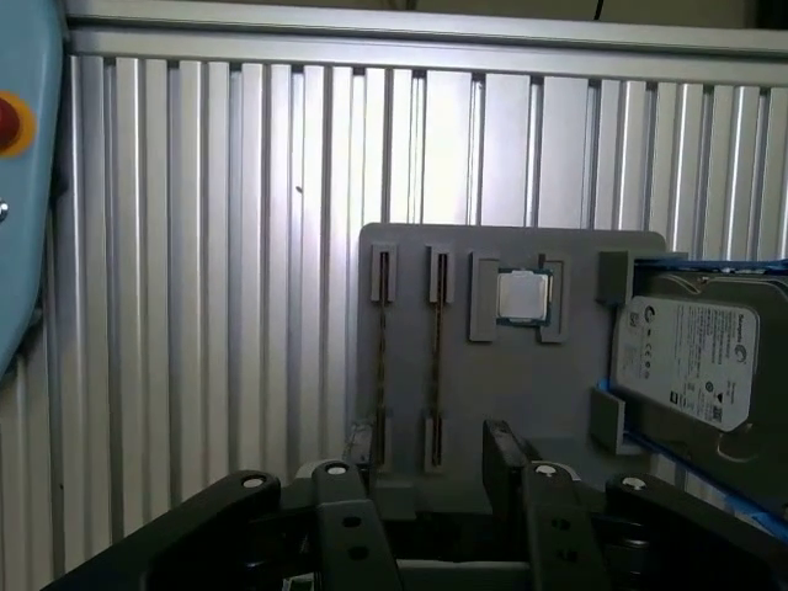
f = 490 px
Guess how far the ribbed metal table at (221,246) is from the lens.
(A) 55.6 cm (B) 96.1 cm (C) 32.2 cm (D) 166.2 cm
C

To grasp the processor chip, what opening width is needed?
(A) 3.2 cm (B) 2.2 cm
A

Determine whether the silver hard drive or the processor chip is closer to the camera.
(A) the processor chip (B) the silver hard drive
B

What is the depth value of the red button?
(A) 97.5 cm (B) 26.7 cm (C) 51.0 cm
B

